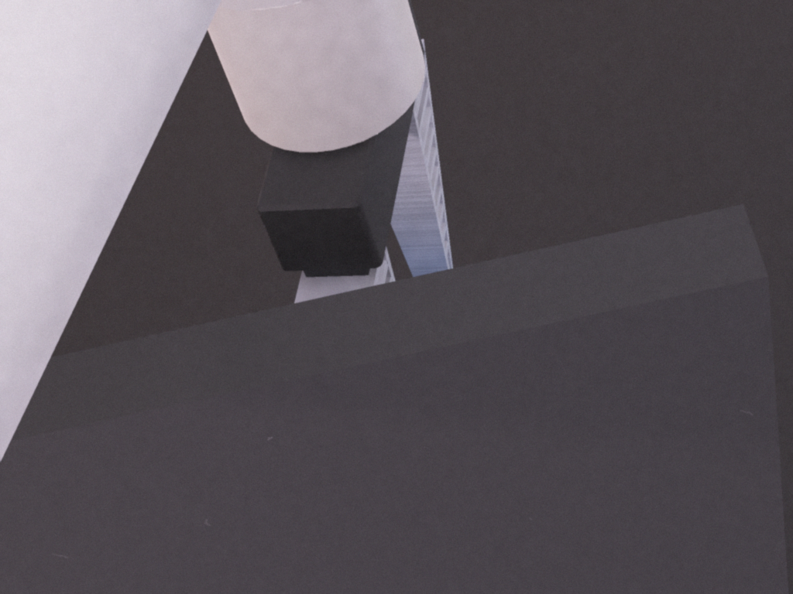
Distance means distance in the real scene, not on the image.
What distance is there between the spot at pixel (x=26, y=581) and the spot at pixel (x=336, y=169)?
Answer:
188 millimetres.
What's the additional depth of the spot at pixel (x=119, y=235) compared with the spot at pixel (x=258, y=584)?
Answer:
2035 millimetres.
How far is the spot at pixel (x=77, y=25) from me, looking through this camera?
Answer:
286 millimetres.
